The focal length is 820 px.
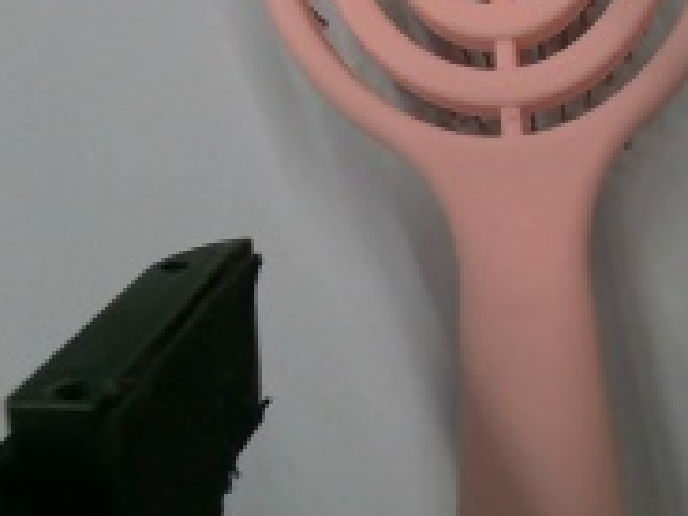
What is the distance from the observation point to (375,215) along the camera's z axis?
5.79 inches

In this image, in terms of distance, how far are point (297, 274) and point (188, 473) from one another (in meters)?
0.073

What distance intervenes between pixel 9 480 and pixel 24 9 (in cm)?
12.1

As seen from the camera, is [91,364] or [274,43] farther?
[274,43]

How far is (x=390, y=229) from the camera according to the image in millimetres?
146

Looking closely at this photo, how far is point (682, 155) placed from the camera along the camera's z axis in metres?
0.136

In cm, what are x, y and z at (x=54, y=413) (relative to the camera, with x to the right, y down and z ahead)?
(-2.2, 1.2, 6.7)

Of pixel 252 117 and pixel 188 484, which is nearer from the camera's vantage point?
pixel 188 484

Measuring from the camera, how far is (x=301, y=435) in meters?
0.147

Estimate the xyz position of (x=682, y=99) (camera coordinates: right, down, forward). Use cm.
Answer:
(6.0, -2.8, 13.7)

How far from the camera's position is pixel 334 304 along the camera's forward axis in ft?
0.484

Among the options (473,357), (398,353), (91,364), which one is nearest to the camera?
(91,364)

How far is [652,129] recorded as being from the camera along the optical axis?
138 mm

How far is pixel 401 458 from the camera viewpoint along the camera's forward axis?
0.143 meters

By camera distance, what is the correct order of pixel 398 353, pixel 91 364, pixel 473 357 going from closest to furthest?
pixel 91 364 → pixel 473 357 → pixel 398 353

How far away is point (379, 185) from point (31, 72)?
0.071m

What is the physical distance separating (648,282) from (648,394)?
0.019 meters

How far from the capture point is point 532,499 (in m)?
0.087

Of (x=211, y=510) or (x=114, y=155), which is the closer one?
(x=211, y=510)

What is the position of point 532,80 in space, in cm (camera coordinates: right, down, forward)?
(2.2, -2.1, 9.1)

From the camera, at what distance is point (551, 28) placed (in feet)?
0.297

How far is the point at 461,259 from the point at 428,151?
0.019 metres
